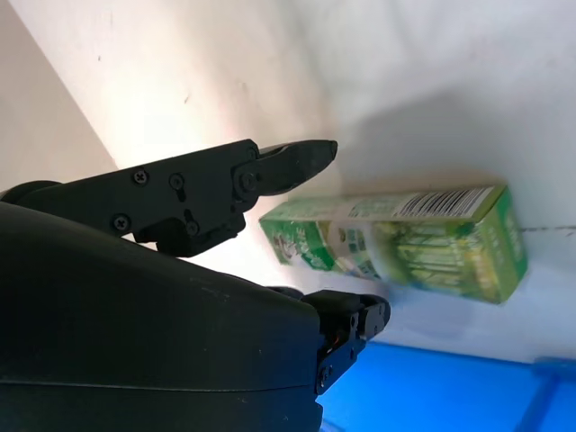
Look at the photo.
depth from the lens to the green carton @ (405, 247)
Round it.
~0.13 m
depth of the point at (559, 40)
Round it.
~0.10 m
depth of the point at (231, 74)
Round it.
~0.21 m
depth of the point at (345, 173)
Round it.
~0.19 m
